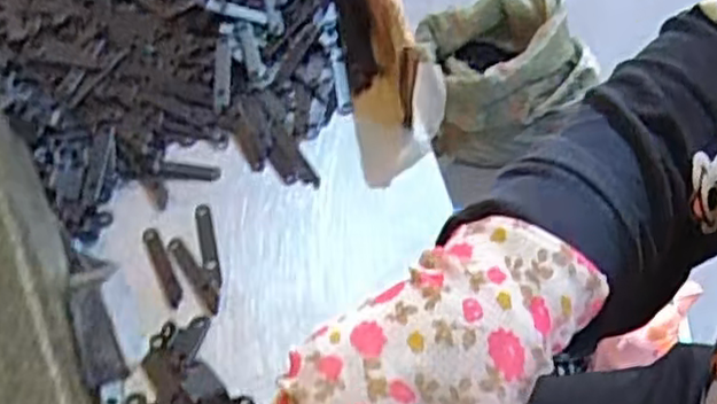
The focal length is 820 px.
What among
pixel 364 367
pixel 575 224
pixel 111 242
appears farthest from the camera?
pixel 111 242

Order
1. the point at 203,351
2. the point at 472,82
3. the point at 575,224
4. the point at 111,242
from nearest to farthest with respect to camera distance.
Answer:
the point at 575,224
the point at 203,351
the point at 111,242
the point at 472,82

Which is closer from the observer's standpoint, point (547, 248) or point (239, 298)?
point (547, 248)

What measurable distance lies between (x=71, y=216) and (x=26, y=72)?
115mm

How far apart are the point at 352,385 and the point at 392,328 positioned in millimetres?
24

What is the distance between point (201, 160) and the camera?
0.47m

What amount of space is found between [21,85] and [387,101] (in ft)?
0.69

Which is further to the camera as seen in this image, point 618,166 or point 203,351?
point 203,351

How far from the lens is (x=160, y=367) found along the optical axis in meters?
0.38

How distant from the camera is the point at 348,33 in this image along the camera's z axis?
20.25 inches

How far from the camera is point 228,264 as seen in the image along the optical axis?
1.367 feet

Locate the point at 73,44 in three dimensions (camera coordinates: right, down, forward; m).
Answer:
(-0.167, -0.092, 0.518)

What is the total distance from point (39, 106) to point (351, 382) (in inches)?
11.95

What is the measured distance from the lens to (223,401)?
0.36 m

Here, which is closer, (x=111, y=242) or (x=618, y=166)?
(x=618, y=166)

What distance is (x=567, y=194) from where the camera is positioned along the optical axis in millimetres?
306

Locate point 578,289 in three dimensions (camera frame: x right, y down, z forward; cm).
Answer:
(7.9, 3.1, 28.4)

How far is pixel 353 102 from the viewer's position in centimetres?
49.1

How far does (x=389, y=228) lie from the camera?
0.42 m

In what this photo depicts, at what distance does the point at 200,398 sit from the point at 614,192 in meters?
0.20

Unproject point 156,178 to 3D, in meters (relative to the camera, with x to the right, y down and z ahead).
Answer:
(-0.109, -0.012, 0.463)

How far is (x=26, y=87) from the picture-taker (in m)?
0.50

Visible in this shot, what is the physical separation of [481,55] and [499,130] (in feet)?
0.70
